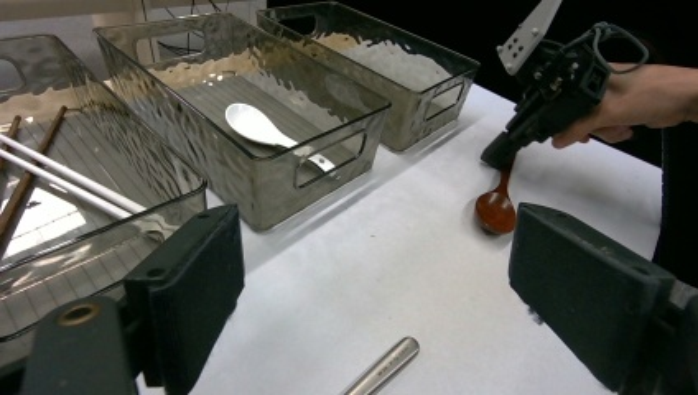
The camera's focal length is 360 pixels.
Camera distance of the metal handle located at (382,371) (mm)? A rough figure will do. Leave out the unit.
225

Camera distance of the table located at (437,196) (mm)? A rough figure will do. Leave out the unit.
364

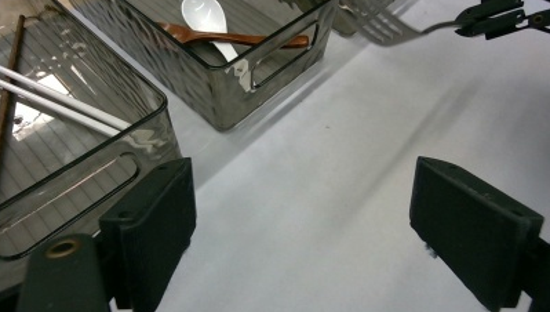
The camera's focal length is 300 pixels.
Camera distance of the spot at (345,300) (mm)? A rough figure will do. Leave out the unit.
204

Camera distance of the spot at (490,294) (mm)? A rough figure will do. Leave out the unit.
70

